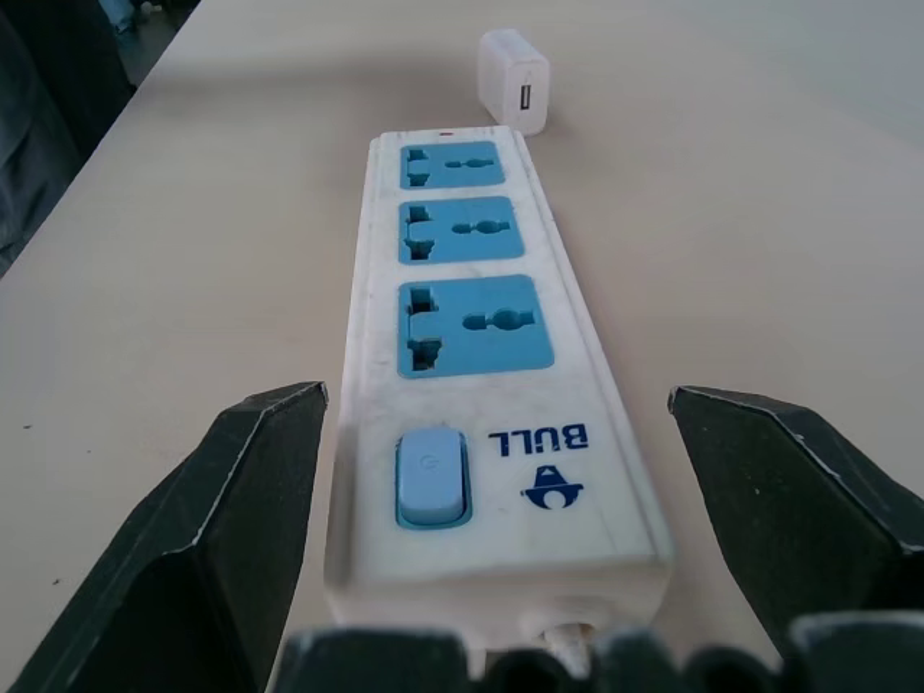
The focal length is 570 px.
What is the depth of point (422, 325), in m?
0.13
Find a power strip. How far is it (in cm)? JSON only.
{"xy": [482, 433], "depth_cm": 10.7}
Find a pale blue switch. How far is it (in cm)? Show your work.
Position in the image: (430, 475)
Edges: (429, 428), (433, 528)
Span in pixels = √((433 − 429)² + (528 − 428)²) = 100 px
Physical span ≈ 1.8 cm
Distance = focal length × physical span ÷ span in pixels = 570 × 1.8 ÷ 100 = 10.3 cm
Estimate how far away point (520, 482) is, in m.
0.10
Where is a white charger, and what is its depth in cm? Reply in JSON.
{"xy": [513, 80], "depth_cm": 26.6}
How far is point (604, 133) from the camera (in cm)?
29.1
